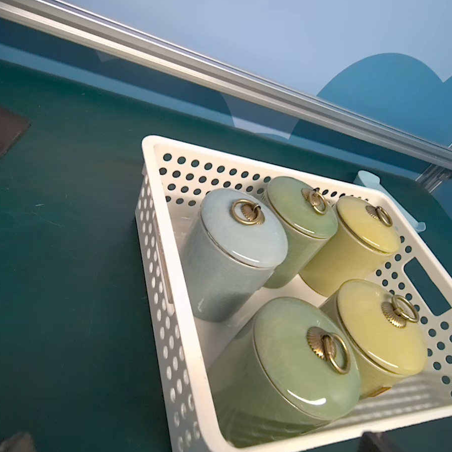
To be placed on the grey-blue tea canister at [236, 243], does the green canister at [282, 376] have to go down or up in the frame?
up
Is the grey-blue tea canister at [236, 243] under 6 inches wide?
yep
